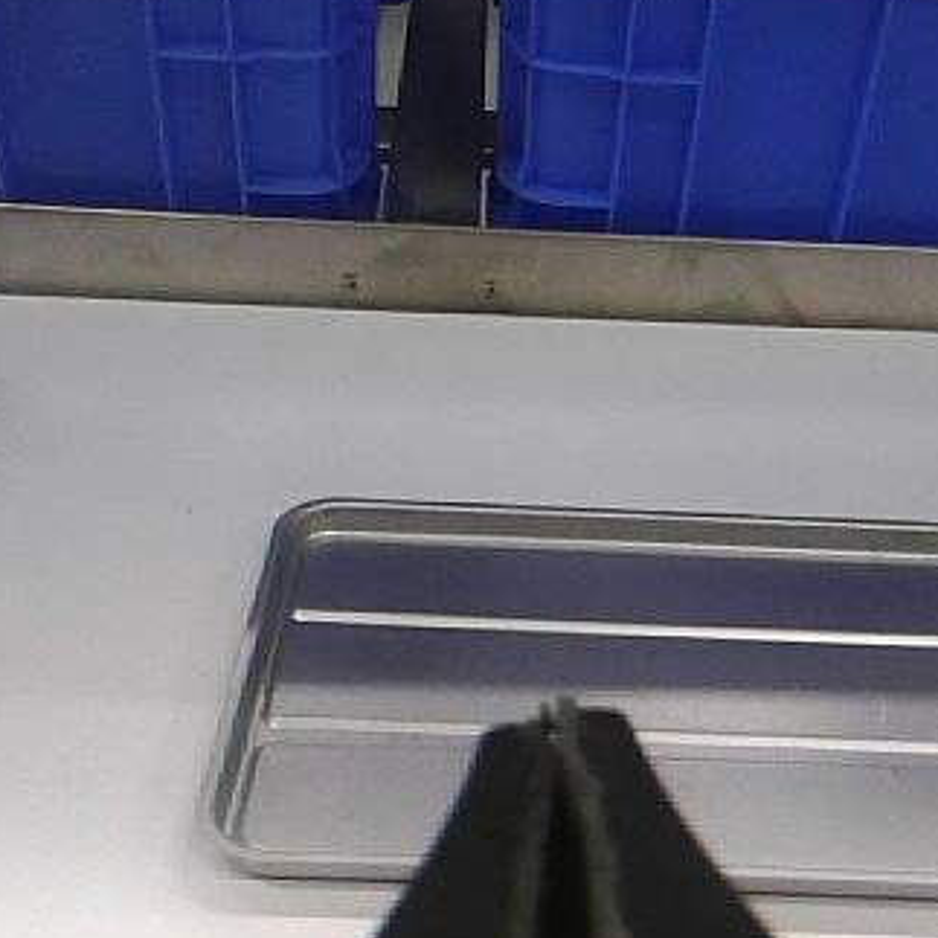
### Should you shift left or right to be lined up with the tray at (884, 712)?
Right

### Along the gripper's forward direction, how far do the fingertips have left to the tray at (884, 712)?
23.3 centimeters

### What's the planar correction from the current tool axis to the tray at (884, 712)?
Right by 8.9 centimeters; down by 13.1 centimeters

